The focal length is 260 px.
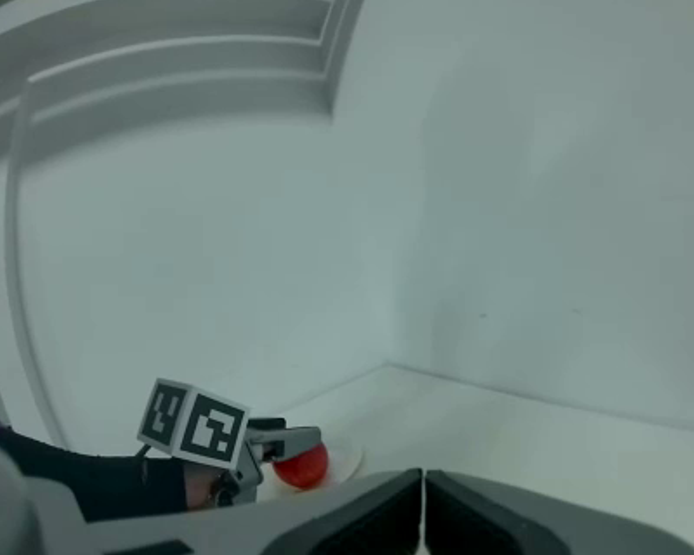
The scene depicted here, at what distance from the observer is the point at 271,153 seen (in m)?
0.708

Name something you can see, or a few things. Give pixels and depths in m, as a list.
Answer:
- apple (304, 470): 0.311 m

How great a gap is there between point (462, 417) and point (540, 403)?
0.152m

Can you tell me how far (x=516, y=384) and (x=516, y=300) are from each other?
0.168 m

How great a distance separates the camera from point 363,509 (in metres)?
0.061

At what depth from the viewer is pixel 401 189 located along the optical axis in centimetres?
58.3

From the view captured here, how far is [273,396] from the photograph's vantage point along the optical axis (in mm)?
656

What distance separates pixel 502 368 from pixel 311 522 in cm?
48.5

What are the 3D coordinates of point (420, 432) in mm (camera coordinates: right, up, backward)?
(122, -278, -403)

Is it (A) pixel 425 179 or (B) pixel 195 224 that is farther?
(B) pixel 195 224

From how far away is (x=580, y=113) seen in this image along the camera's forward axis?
9.27 inches

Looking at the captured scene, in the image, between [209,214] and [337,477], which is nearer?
[337,477]

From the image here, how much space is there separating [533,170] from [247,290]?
0.635 metres

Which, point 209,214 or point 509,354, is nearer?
point 509,354

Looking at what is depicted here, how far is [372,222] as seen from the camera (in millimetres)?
711

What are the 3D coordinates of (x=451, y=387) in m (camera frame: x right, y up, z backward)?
(0.231, -0.248, -0.522)

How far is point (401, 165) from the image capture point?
0.567 metres

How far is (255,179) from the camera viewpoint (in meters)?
0.687
